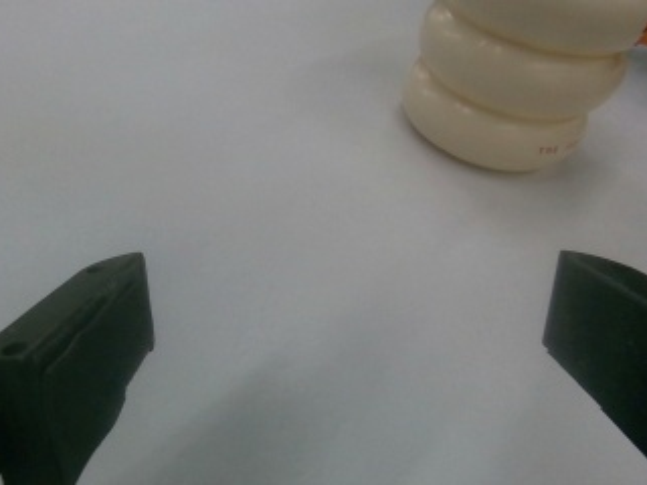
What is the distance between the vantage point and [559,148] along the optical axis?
22.5cm

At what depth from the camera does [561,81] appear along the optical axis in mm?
195

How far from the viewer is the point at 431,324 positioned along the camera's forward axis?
168 millimetres

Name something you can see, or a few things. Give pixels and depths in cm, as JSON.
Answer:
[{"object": "pot", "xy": [526, 85], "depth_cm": 19.7}]

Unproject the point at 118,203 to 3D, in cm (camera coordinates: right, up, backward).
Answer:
(-8.7, 1.7, -18.3)

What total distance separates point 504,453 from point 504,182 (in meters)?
0.144

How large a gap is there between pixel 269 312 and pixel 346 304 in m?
0.029

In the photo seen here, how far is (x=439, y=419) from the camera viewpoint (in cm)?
14.3

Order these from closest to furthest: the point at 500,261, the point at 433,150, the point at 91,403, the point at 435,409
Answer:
the point at 91,403 < the point at 435,409 < the point at 500,261 < the point at 433,150

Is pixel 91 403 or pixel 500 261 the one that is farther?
pixel 500 261

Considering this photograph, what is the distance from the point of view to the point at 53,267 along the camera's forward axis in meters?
0.156

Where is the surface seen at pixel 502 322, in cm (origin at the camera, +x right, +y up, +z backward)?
(7.0, -3.1, -17.4)

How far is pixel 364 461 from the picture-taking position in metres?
0.131

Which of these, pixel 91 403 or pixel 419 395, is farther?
pixel 419 395

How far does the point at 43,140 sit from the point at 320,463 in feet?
0.616

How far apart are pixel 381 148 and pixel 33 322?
0.201 metres

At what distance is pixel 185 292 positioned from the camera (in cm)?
15.9

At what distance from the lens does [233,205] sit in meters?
0.193
